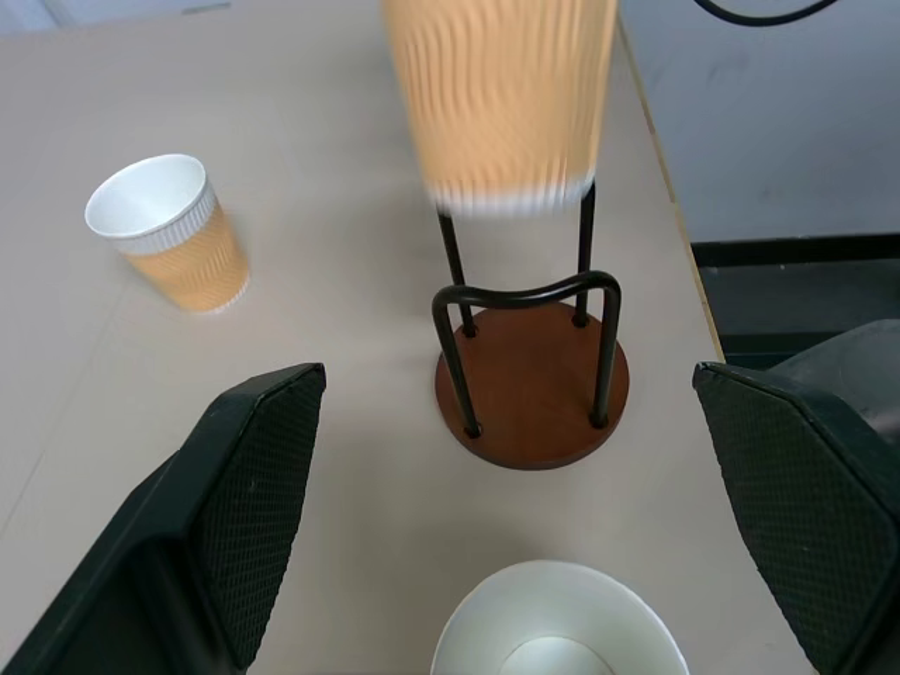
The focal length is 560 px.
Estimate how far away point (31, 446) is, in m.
0.341
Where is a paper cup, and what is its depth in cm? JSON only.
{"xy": [166, 239], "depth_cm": 31.7}
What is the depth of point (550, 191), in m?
0.170
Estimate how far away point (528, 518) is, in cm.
27.1
